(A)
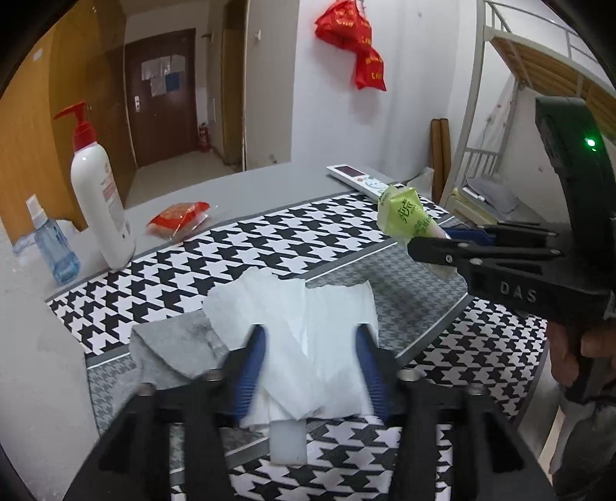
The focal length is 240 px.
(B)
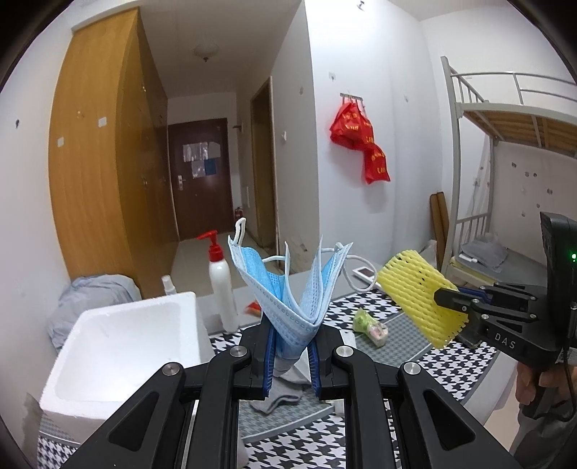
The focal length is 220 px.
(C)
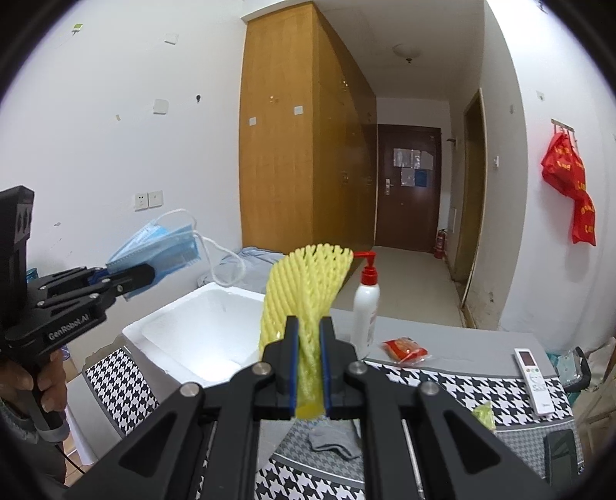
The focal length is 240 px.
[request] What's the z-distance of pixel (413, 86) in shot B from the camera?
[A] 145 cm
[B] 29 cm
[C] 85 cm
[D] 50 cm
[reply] A
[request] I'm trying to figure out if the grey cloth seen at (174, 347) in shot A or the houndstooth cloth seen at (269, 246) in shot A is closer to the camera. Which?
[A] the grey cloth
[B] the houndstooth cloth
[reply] A
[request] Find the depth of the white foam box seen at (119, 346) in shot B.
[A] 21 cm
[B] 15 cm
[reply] A
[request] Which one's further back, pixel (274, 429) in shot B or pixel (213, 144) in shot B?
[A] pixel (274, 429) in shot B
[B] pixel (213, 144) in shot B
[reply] B
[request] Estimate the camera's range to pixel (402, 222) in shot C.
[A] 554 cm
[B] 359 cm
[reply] B
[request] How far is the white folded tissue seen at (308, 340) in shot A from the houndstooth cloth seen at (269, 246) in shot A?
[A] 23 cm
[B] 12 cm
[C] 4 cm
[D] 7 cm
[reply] B
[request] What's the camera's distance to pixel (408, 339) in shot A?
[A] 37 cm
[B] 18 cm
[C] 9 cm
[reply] B
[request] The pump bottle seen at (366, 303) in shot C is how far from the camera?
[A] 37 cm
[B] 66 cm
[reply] A
